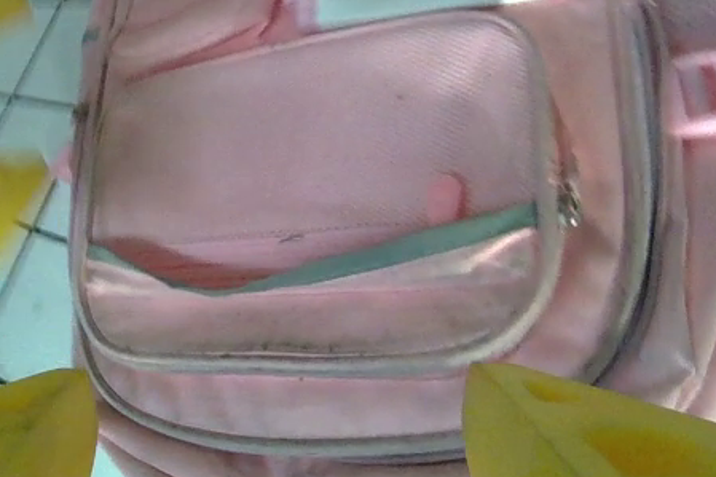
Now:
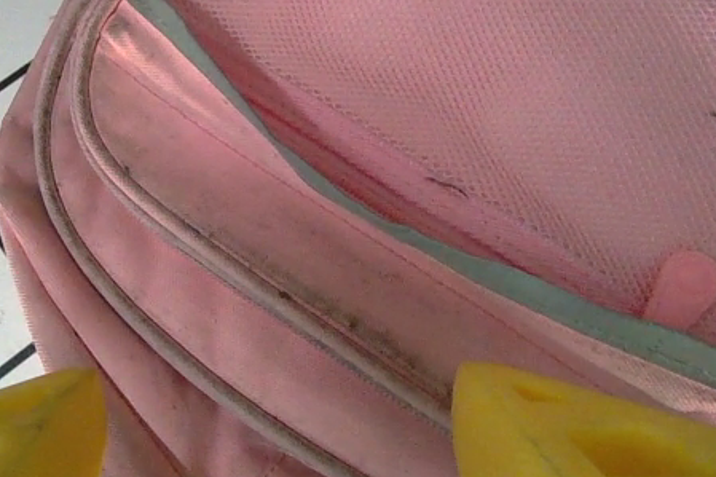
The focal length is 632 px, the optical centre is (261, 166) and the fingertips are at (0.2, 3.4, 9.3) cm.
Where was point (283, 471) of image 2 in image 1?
[306, 475]
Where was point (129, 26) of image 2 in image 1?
[95, 272]
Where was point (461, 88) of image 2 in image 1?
[273, 182]
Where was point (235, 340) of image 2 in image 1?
[237, 406]
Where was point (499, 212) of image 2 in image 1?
[323, 232]
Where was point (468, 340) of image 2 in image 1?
[344, 314]
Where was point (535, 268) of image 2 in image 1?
[353, 248]
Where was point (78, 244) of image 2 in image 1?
[138, 413]
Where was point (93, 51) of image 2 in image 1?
[86, 298]
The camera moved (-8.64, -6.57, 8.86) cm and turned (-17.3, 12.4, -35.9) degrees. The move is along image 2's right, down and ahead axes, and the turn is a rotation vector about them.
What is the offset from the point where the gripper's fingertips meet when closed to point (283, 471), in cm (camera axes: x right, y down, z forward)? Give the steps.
Same point in image 1: (306, 475)
Lens distortion: small
Corrected for the turn = (306, 475) rotated by (17.3, -12.4, 35.9) degrees = (54, 210)
Shift in y = 210 − 471 = -261 px
Pixels from centre = 210 − 166 = 44 px
Depth = (focal length × move down − pixels from centre × move ahead) ÷ shift = (632 × (-6.57) − 44 × 8.86) ÷ (-261) = (-4152.24 − 389.84) ÷ (-261) = -4542.08 ÷ (-261) = 17.4 cm
Right of the camera = (x − centre x) × depth ÷ focal length = (283 − 261) × 17.4 ÷ 632 = 0.6 cm
Down from the camera = (y − centre y) × depth ÷ focal length = (471 − 166) × 17.4 ÷ 632 = 8.4 cm
Offset = (right, down, depth) − fingertips = (0.6, 8.4, 17.4) − (0.2, 3.4, 9.3) = (0.4, 5.0, 8.1) cm
Between the fingers? no
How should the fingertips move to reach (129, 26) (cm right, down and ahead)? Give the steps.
Same point in image 1: (95, 272)
Lens distortion: small
Corrected for the turn = (95, 272) rotated by (17.3, -12.4, 35.9) degrees = (-33, -84)
Shift in x = -33 − 129 = -162 px
Pixels from centre = -33 − 261 = -294 px
Depth = (focal length × move right − pixels from centre × move ahead) ÷ shift = (632 × (-8.64) − (-294) × 8.86) ÷ (-162) = (-5460.48 − (-2604.84)) ÷ (-162) = -2855.64 ÷ (-162) = 17.6 cm
Right of the camera = (x − centre x) × depth ÷ focal length = (129 − 261) × 17.6 ÷ 632 = -3.7 cm
Down from the camera = (y − centre y) × depth ÷ focal length = (26 − 166) × 17.6 ÷ 632 = -3.9 cm
Offset = (right, down, depth) − fingertips = (-3.7, -3.9, 17.6) − (0.2, 3.4, 9.3) = (-3.9, -7.3, 8.3) cm
Between the fingers? no
